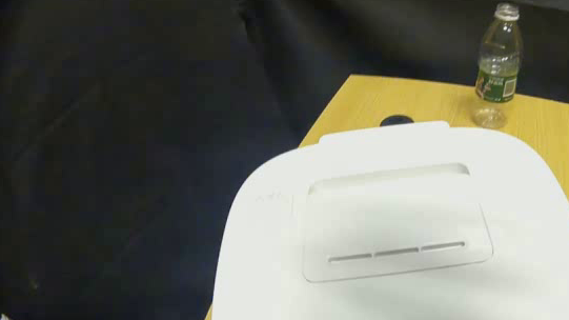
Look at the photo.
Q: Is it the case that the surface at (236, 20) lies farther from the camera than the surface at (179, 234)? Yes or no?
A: No
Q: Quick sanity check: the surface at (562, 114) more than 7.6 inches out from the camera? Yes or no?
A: Yes
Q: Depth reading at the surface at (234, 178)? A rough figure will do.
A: Around 32 inches
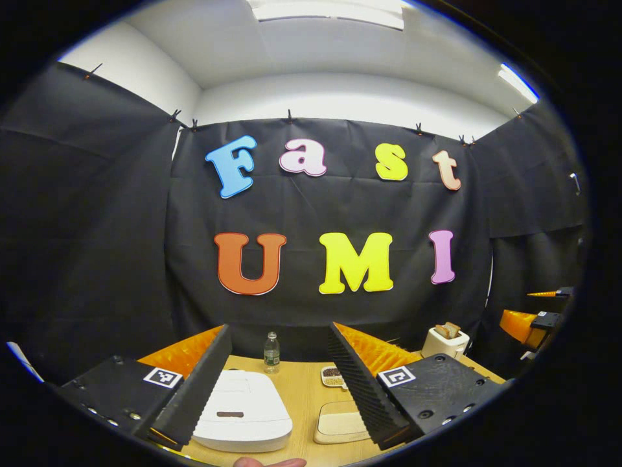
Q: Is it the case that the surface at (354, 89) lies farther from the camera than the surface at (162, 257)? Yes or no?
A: Yes
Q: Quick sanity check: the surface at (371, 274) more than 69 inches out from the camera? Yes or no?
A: No
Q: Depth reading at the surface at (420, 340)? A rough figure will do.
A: Around 31 inches
